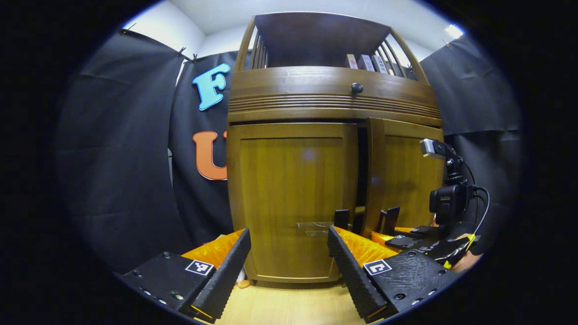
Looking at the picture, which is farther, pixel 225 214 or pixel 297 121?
pixel 225 214

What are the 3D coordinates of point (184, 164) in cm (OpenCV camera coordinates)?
(-50.6, 1.3, 63.9)

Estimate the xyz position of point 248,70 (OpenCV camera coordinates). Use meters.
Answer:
(-0.092, -0.228, 0.283)

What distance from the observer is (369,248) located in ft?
0.29

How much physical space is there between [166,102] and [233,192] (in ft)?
2.18

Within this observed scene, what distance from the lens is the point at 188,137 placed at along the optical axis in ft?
2.10

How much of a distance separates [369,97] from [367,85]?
36mm

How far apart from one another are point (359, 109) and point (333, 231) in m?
0.26

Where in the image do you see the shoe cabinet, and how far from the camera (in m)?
(325, 105), 0.277 m

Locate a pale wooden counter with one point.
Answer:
[286, 311]

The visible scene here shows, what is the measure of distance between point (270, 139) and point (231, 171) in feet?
0.33

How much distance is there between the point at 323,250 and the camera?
30.4cm

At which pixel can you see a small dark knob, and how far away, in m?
(356, 87), 0.258 m

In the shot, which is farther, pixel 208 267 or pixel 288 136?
pixel 288 136

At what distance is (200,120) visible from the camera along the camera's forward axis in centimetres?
65.5

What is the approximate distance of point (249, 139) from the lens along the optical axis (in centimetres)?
28.6

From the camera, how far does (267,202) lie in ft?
0.98

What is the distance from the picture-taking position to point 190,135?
64.4cm

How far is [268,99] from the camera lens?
0.920 ft

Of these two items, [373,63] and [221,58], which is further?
[221,58]
